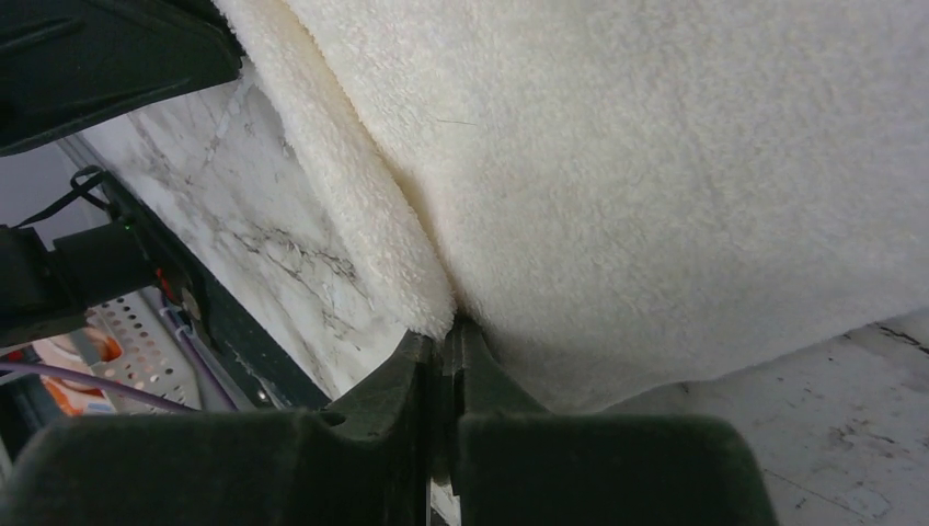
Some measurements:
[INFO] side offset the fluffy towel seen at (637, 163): 1.5 in right
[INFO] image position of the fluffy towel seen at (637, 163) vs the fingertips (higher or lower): higher
